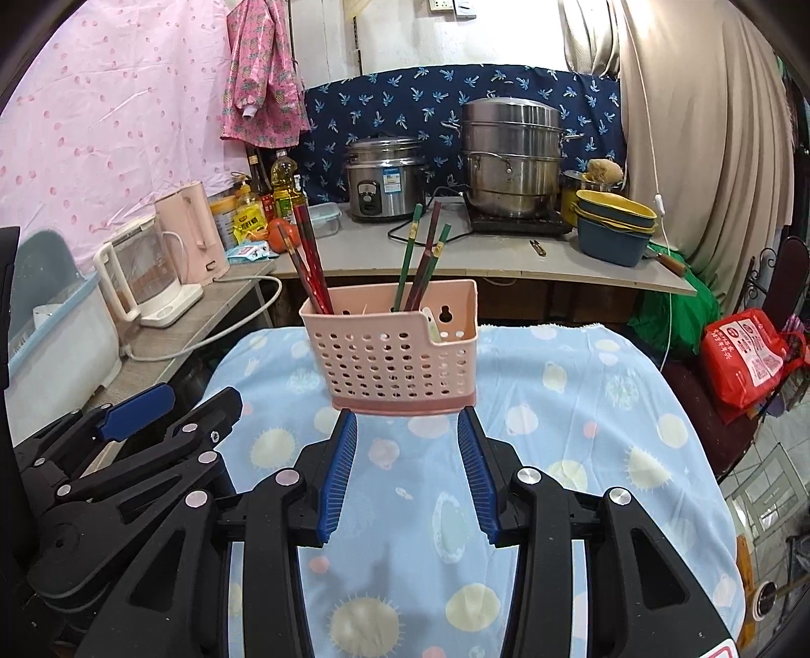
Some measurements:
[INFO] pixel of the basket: column 395, row 360
